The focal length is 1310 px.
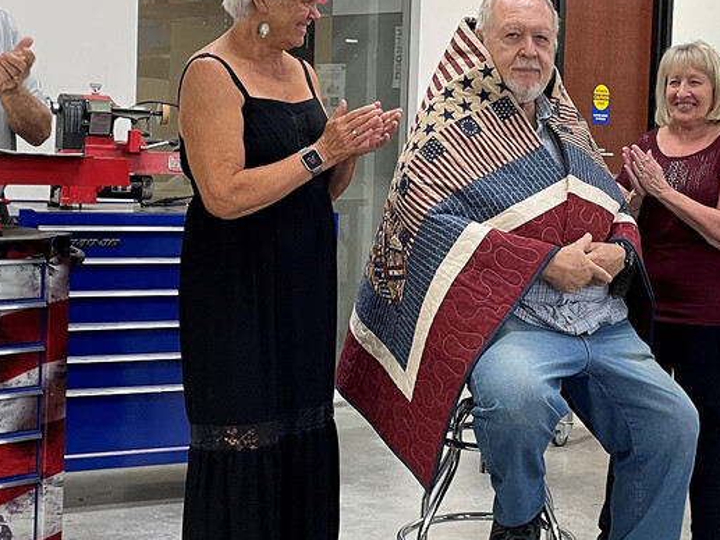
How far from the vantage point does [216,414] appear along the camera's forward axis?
2.77 m

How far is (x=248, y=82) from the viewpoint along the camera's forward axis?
280cm

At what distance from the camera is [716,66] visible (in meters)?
3.58

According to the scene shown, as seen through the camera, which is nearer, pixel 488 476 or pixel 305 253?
pixel 305 253

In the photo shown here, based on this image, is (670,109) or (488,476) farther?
(488,476)

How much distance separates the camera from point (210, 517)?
2.78 meters

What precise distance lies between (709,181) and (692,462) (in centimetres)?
85

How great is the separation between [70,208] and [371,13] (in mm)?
2624

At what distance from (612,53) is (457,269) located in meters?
4.98

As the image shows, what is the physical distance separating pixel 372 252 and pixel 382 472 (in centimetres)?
187

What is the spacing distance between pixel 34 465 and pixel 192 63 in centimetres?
102

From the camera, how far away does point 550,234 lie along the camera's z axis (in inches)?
123

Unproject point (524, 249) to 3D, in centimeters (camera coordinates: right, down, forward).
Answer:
(38, -5, 299)

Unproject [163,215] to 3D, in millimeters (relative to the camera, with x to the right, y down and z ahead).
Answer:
(-638, -178, 4301)

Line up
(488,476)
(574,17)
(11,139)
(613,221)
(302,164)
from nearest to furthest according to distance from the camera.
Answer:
1. (302,164)
2. (613,221)
3. (11,139)
4. (488,476)
5. (574,17)

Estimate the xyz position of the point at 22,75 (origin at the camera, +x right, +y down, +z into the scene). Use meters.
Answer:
(-0.86, -0.50, 3.41)

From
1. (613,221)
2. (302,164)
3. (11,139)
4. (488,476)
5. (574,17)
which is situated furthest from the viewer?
(574,17)

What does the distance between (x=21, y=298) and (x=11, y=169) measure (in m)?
0.76

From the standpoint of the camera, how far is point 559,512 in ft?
14.6

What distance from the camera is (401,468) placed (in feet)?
16.5

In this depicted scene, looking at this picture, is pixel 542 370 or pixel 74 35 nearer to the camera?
pixel 542 370

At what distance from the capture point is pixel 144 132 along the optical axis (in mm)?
4326

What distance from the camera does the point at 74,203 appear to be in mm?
4389
